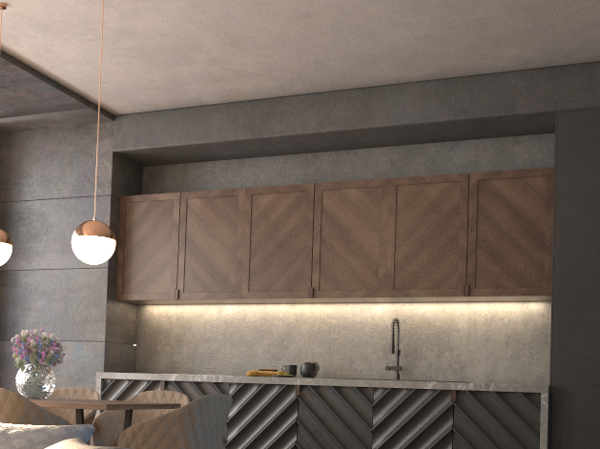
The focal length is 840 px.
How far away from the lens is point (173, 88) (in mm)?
6391

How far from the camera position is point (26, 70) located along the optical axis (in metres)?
5.96

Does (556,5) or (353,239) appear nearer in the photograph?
(556,5)

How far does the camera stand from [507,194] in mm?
5969

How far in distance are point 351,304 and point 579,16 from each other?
2540 mm

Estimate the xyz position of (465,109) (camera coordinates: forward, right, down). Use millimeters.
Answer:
(6039, 1126, -769)

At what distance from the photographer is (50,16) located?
523 centimetres

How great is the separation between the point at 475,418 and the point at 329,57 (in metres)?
2.56

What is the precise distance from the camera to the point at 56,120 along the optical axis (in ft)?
23.0

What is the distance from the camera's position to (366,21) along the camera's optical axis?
17.3ft

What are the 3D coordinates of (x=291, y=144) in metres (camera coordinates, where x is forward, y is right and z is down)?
(6.68, -0.07, -0.61)

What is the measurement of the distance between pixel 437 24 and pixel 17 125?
3.70 m

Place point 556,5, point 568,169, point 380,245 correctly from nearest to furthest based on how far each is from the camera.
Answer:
point 556,5
point 568,169
point 380,245

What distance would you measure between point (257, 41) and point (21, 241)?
291 centimetres

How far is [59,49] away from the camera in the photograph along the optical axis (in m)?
5.70

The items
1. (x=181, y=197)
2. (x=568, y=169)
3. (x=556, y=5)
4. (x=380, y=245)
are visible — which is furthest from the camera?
(x=181, y=197)

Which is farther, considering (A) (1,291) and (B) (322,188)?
(A) (1,291)

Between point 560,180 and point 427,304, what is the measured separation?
130cm

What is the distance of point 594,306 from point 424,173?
1690mm

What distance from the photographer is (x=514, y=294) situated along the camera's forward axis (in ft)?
19.1

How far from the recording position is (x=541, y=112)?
5864mm

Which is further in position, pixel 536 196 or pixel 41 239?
pixel 41 239

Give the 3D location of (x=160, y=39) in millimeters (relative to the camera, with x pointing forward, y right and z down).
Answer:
(5541, -888, -1158)
